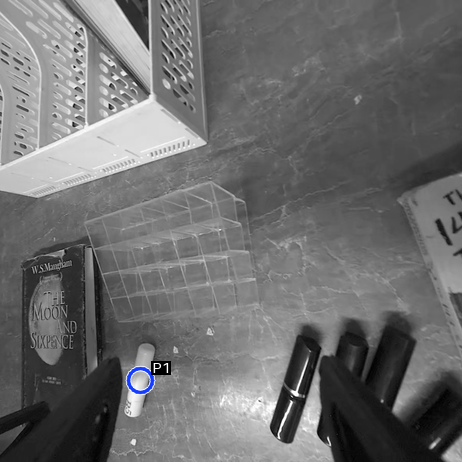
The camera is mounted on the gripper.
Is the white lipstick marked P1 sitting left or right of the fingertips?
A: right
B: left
B
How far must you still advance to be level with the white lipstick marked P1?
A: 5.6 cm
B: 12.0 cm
B
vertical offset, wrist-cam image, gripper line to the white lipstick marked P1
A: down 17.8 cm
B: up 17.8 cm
A
